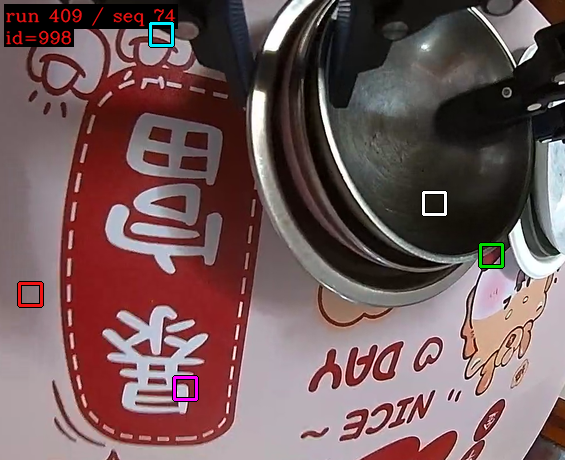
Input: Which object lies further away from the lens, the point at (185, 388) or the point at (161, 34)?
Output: point at (185, 388)
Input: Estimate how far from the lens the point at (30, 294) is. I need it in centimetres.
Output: 13.7
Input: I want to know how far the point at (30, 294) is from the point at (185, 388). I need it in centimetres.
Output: 9.6
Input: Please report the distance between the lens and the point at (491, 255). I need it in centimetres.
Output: 25.0
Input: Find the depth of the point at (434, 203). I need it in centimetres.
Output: 13.9
